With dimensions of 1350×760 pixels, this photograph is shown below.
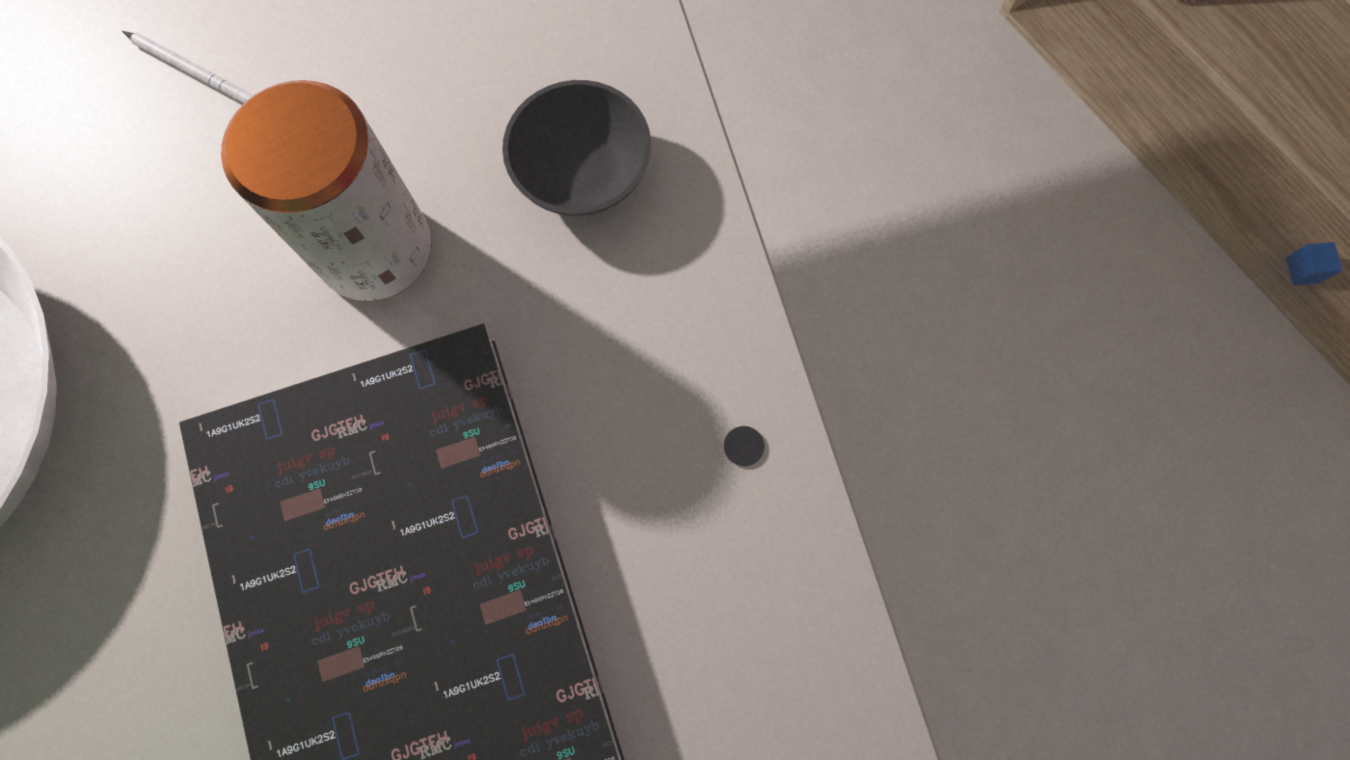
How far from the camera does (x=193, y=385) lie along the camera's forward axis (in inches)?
20.69

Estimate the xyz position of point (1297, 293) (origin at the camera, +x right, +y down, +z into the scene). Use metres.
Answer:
(0.901, -0.125, 1.394)

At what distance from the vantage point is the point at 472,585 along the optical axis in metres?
0.47

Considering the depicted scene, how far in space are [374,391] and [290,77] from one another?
21.8 centimetres

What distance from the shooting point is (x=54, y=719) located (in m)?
0.48

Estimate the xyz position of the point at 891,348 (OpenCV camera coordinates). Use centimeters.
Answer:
(31.3, -4.5, 139.3)

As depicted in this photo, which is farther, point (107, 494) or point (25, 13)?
point (25, 13)

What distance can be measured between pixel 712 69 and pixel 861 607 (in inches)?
46.91

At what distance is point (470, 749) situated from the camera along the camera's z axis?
0.45 meters

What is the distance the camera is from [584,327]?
0.53 m

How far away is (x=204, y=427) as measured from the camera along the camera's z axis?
1.601 ft

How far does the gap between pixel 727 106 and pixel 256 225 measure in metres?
1.06

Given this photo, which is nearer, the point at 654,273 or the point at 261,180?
the point at 261,180

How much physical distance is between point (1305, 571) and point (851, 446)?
629 millimetres

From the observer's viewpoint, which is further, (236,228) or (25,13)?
(25,13)

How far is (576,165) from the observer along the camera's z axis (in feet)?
1.82

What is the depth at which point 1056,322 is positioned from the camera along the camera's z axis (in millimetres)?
1402

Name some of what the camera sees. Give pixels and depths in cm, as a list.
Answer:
- can (327, 188): 42.3 cm
- bowl (577, 148): 55.8 cm
